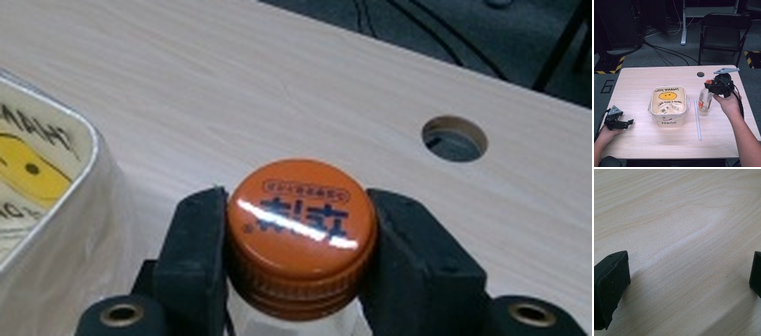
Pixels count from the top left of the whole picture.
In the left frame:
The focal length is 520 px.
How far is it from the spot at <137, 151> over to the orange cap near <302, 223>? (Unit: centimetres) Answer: 33.0 centimetres
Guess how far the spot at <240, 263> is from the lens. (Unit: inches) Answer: 3.5 inches
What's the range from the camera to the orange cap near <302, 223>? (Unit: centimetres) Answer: 9.0 centimetres
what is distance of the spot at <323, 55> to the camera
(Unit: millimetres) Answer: 475 millimetres
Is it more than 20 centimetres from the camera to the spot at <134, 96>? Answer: Yes
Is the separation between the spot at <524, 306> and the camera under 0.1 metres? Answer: Yes
